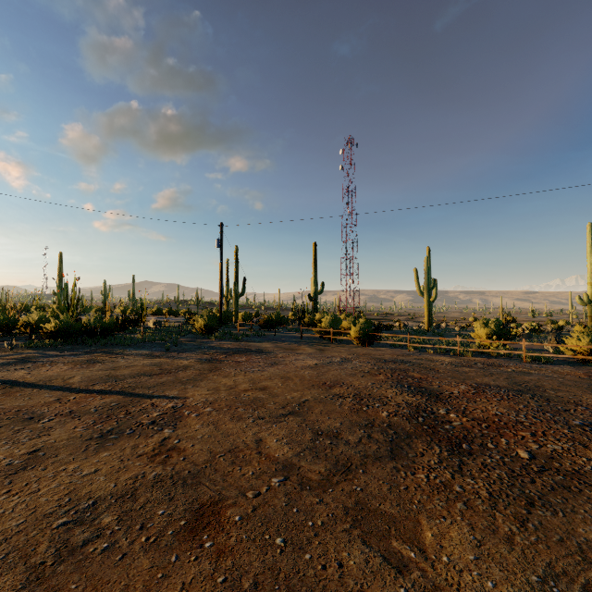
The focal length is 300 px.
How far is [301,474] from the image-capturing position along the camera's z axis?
359 centimetres

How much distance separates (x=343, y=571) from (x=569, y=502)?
264 centimetres

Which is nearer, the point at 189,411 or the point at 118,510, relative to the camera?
the point at 118,510

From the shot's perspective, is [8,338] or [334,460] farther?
[8,338]

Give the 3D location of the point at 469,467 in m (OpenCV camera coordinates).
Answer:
(2.21, 2.19, 3.77)

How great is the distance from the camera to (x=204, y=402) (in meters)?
6.17

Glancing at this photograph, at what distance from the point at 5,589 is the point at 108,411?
13.2 feet

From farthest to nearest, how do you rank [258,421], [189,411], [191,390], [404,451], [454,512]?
[191,390] > [189,411] > [258,421] > [404,451] > [454,512]

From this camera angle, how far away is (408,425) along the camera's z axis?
5.09 metres

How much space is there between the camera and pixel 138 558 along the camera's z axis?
242cm

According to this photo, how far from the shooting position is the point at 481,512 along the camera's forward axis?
2.93 metres

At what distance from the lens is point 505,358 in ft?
46.0

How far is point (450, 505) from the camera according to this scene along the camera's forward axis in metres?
3.03

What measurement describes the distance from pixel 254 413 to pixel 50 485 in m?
3.00

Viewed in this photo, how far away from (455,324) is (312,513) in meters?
75.5

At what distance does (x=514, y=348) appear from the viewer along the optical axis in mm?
19734

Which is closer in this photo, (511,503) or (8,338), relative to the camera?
(511,503)

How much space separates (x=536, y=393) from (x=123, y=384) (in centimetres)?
1030

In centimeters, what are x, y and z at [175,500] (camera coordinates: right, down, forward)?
(-126, 214, 310)

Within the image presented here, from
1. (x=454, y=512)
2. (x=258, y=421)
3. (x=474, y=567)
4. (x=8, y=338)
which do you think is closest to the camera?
(x=474, y=567)

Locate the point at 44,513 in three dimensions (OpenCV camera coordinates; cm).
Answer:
(-245, 213, 289)

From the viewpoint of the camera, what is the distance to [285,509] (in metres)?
2.98

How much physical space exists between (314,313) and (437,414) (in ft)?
87.3
